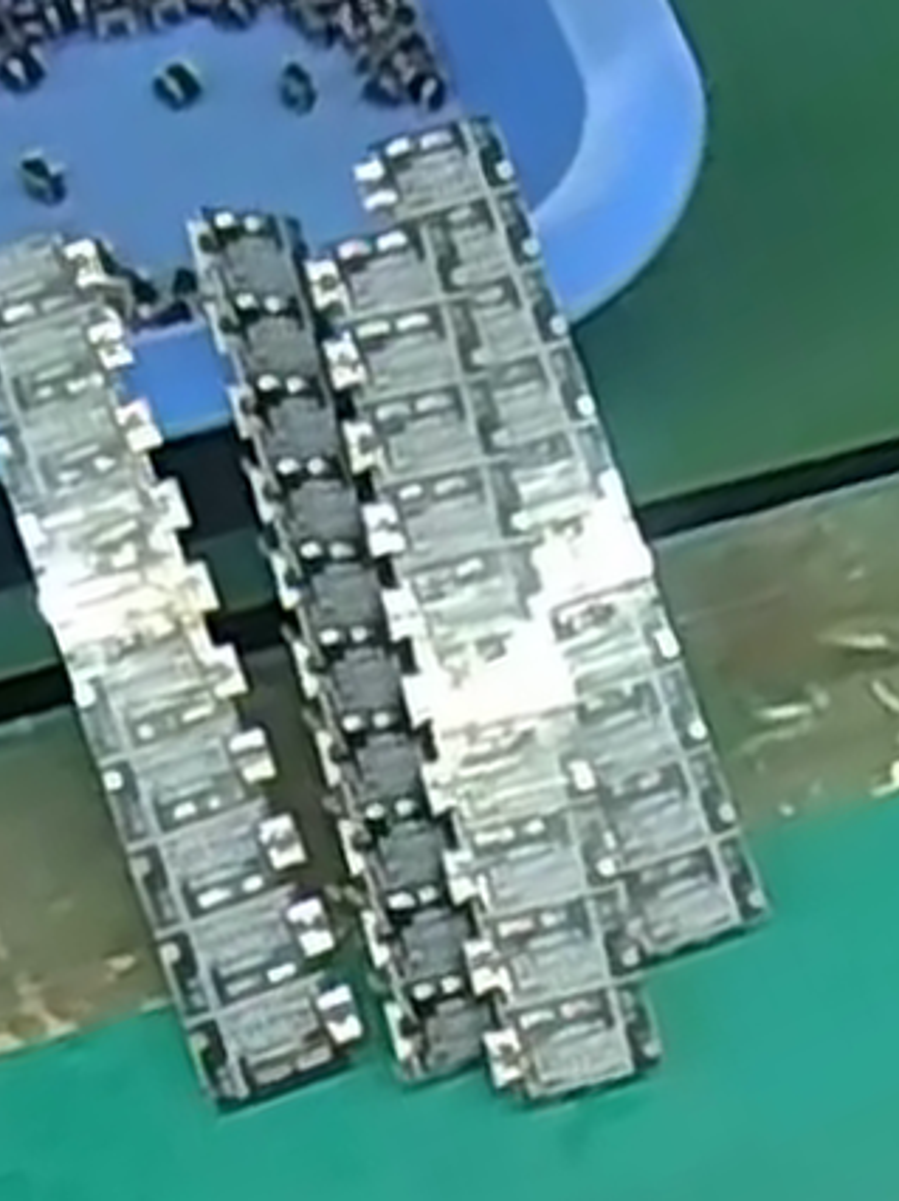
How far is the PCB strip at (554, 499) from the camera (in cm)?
27.6
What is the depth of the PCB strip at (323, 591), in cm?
26.8
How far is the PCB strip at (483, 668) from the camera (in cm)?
27.0
